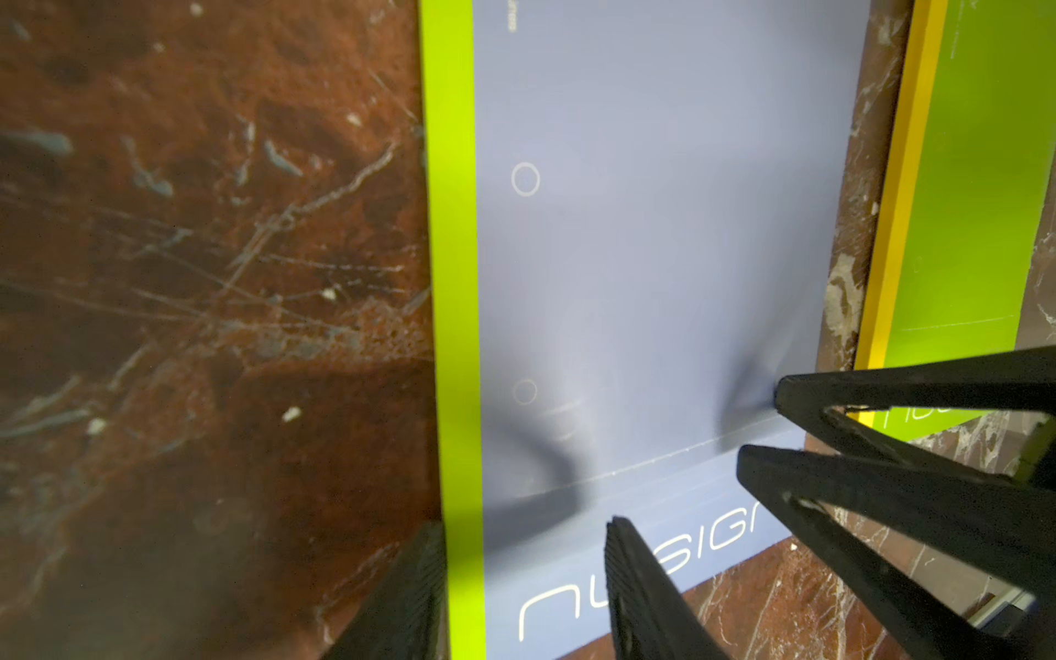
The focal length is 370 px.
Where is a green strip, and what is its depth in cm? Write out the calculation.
Pixel: (455, 287)
Opposite edges: (434, 330), (479, 329)
Apparent span = √((479 − 434)² + (330 − 329)²) = 45 px
Physical span ≈ 1.1 cm
Distance from the camera = focal length × physical span ÷ apparent span = 370 × 1.1 ÷ 45 = 9.0 cm
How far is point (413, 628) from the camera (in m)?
0.072
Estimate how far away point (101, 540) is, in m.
0.070
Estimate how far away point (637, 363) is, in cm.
11.0
